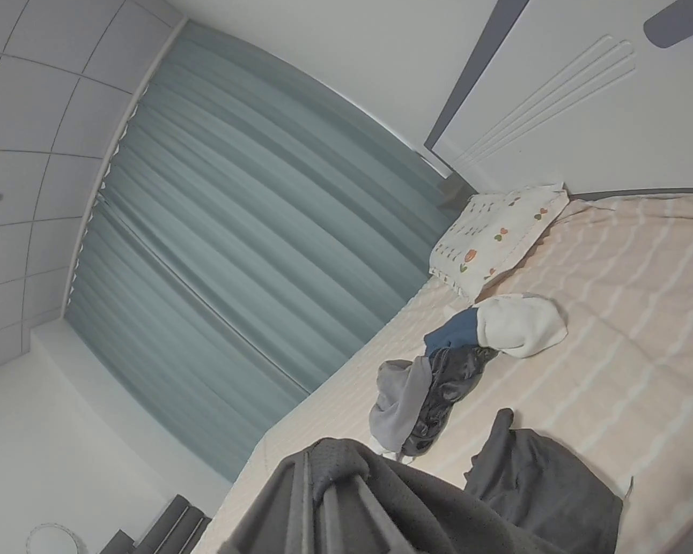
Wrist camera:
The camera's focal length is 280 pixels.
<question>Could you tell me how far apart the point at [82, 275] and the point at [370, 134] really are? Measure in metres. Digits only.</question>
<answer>3.0</answer>
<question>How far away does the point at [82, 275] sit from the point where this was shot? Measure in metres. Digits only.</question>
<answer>2.1</answer>
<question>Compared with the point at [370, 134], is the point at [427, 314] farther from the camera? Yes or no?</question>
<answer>no</answer>
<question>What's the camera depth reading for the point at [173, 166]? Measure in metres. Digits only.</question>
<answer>1.8</answer>
